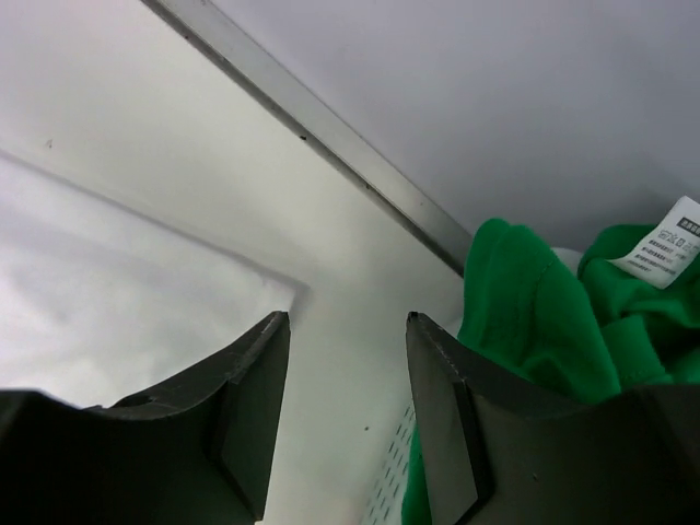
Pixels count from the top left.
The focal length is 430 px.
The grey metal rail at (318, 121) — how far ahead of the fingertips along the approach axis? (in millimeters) 154 millimeters
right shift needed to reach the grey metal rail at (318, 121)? no
